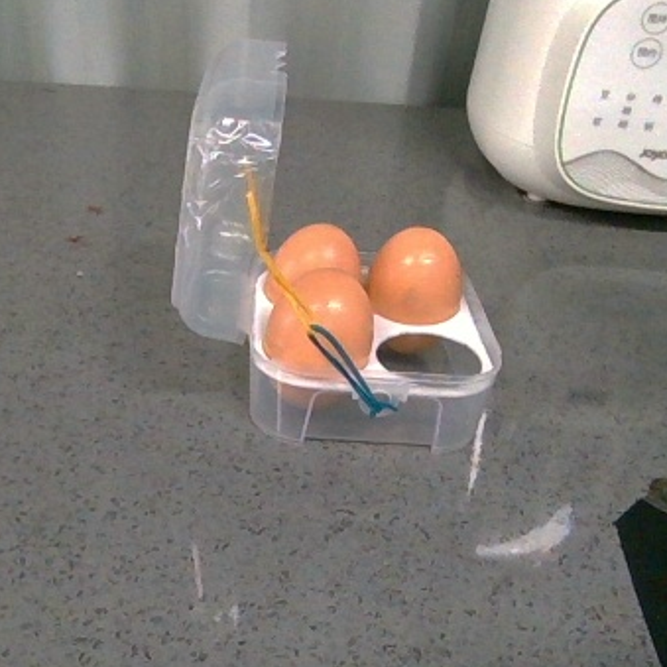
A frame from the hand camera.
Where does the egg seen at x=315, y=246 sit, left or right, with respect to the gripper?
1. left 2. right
2

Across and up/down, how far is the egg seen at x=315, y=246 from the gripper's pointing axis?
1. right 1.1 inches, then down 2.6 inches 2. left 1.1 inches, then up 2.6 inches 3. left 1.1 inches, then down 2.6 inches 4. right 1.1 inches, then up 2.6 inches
1

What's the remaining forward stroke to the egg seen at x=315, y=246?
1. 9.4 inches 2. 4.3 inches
1

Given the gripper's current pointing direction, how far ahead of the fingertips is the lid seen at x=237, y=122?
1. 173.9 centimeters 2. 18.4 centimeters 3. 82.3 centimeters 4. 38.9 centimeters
2

